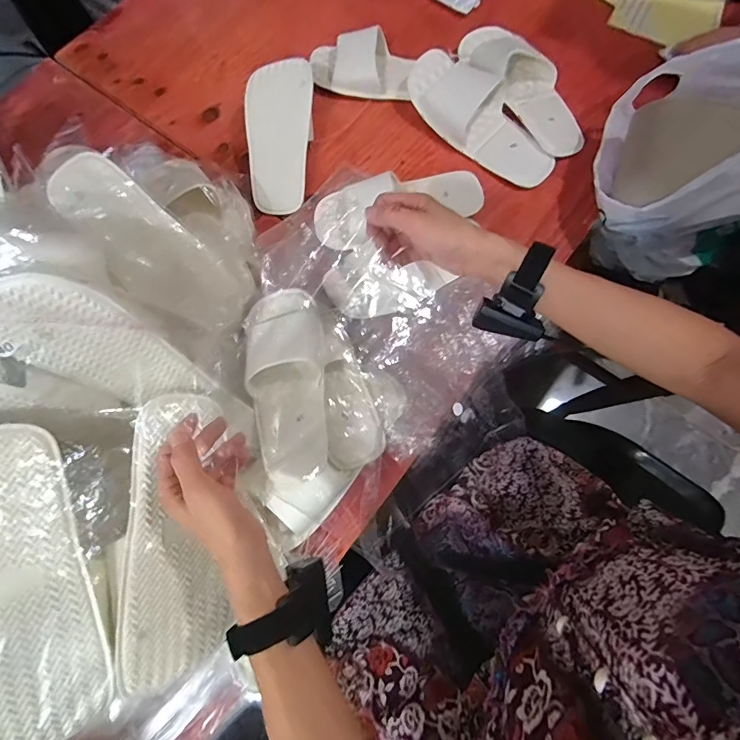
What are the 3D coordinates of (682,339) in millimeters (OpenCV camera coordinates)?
(259, -26, 358)

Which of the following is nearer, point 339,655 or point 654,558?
point 654,558

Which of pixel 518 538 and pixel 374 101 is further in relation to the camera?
pixel 374 101

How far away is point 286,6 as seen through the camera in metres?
0.810

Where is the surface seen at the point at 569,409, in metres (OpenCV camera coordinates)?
(0.495, 0.098, 1.070)

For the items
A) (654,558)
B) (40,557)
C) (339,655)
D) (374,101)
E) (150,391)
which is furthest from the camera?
(374,101)

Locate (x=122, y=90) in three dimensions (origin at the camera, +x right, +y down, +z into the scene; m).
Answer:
(-0.430, -0.485, 0.751)

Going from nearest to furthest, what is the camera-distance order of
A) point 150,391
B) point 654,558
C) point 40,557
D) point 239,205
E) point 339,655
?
point 654,558 < point 40,557 < point 150,391 < point 339,655 < point 239,205

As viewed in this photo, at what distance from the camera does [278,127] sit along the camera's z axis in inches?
25.42

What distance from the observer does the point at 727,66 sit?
1.931ft

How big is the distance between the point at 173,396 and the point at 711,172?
679 millimetres

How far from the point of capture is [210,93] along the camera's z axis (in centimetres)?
73.1

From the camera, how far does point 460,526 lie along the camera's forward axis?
0.515 meters

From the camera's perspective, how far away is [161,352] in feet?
1.330

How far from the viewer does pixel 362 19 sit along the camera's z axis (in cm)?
79.7

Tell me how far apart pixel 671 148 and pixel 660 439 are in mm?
751

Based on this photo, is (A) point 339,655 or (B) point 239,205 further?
(B) point 239,205

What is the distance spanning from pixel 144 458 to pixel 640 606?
0.405 meters

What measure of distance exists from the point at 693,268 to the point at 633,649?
0.660 meters

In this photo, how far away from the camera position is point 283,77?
2.108ft

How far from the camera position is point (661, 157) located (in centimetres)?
62.5

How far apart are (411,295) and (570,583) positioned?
38.8cm

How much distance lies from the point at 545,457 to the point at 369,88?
2.098 feet
